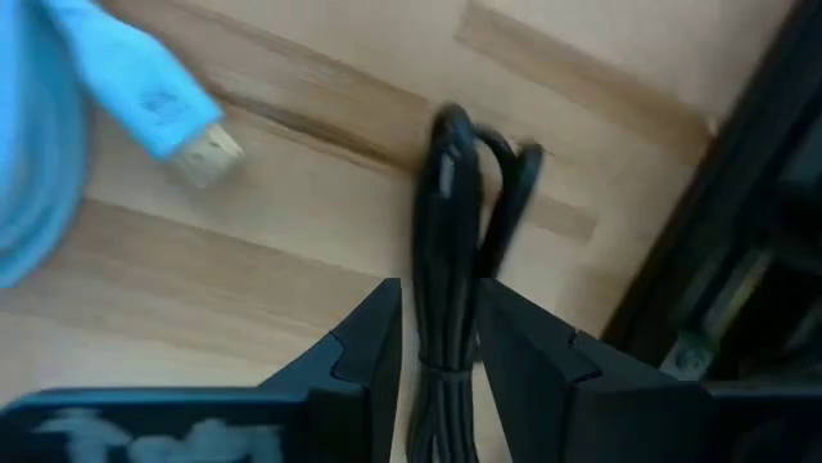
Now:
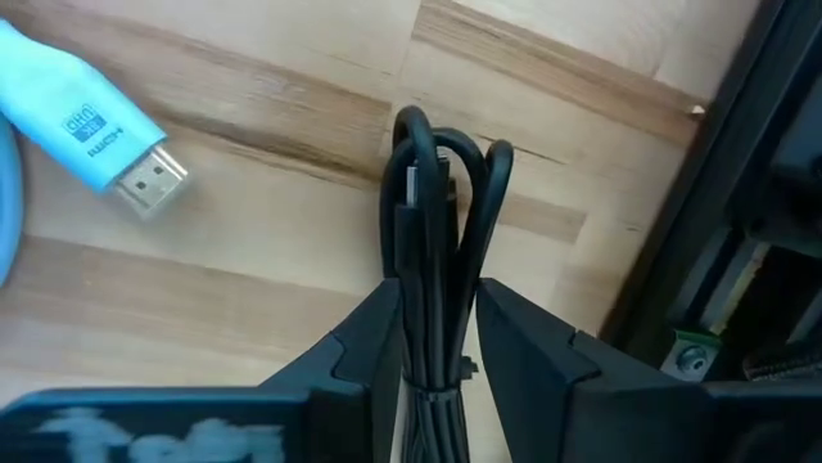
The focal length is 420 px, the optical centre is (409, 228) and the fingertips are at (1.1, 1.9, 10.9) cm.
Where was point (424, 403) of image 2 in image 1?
[437, 382]
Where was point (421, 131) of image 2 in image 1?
[463, 129]
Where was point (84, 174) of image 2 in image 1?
[149, 142]
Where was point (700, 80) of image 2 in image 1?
[717, 99]
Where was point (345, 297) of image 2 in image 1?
[369, 278]
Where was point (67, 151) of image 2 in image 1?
[136, 120]
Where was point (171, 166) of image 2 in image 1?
[225, 142]
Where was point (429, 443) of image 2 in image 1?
[440, 420]
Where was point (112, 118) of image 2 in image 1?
[180, 94]
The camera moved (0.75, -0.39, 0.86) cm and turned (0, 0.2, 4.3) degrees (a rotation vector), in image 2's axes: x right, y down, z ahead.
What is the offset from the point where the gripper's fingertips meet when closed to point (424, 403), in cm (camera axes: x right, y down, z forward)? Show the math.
Match in image 1: (437, 382)
Lens distortion: small
Without the rotation = (437, 382) rotated by (0, -0.2, -4.3) degrees = (447, 379)
Parallax in y = 379 - 403 = -24 px
Pixels from centre = 379 - 228 = 151 px
Depth = (focal length * move down - pixels from centre * move ahead) / parallax = (420 * (-0.39) - 151 * 0.86) / (-24) = (-163.8 - 129.86) / (-24) = -293.66 / (-24) = 12.2 cm
Right of the camera = (x - centre x) * depth / focal length = (424 - 409) * 12.2 / 420 = 0.4 cm
Down from the camera = (y - centre y) * depth / focal length = (403 - 228) * 12.2 / 420 = 5.1 cm
From the fingertips = (right, down, depth) - fingertips = (0.4, 5.1, 12.2) - (1.1, 1.9, 10.9) = (-0.7, 3.2, 1.3) cm
Between the fingers? no
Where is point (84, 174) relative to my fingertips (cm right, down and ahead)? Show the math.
Match in image 1: (149, 142)
Lens distortion: small
Without the rotation = (149, 142) rotated by (0, -0.2, -4.3) degrees = (141, 162)
Parallax in x = 141 - 84 = 57 px
Pixels from centre = 141 - 409 = -268 px
Depth = (focal length * move right - pixels from centre * move ahead) / parallax = (420 * 0.75 - (-268) * 0.86) / 57 = (315 - (-230.48)) / 57 = 545.48 / 57 = 9.6 cm
Right of the camera = (x - centre x) * depth / focal length = (84 - 409) * 9.6 / 420 = -7.4 cm
Down from the camera = (y - centre y) * depth / focal length = (174 - 228) * 9.6 / 420 = -1.2 cm
From the fingertips = (right, down, depth) - fingertips = (-7.4, -1.2, 9.6) - (1.1, 1.9, 10.9) = (-8.5, -3.1, -1.3) cm
Between the fingers? no
